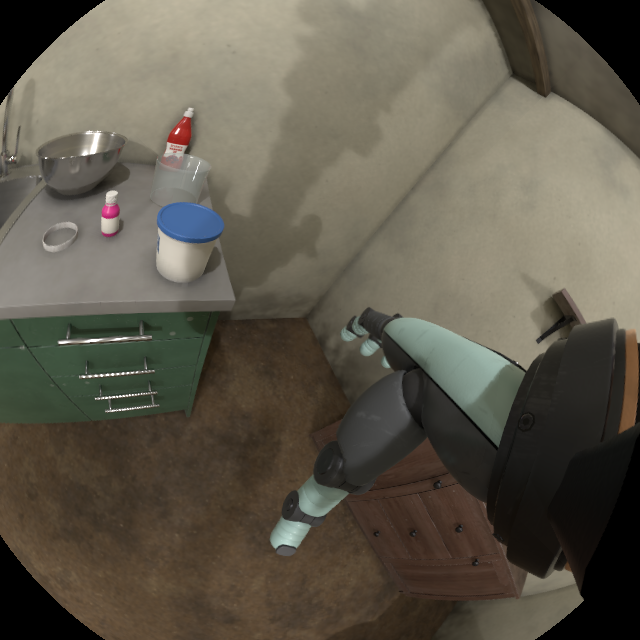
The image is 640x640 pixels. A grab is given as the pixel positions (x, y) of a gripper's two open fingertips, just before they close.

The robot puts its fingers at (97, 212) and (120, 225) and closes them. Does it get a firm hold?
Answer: No

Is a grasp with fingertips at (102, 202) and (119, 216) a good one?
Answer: Yes

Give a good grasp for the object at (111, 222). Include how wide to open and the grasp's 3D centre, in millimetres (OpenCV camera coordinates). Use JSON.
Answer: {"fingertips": [[99, 203], [121, 215]], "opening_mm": 72, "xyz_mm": [-378, -199, 262]}

